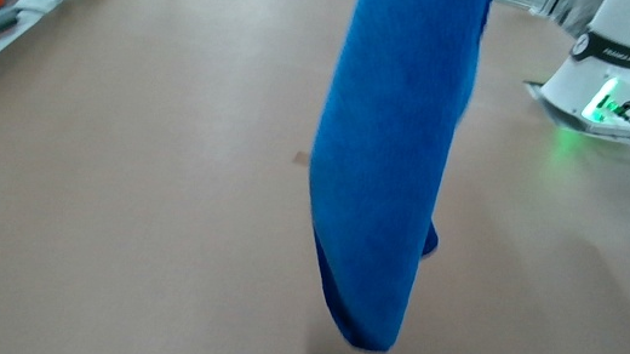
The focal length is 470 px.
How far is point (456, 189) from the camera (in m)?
0.66
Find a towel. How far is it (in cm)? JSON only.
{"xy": [401, 135], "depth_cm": 21.9}
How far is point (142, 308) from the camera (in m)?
0.42
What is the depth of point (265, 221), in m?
0.54
